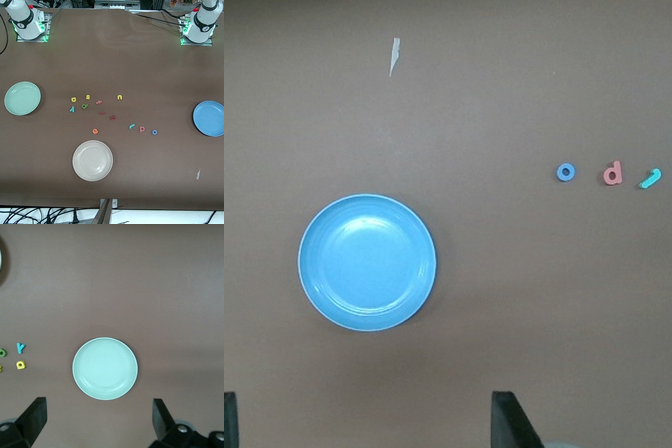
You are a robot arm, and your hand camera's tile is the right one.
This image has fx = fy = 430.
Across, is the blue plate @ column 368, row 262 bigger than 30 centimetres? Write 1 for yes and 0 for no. 0
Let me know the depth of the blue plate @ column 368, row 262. Somewhere near 63.0 centimetres.
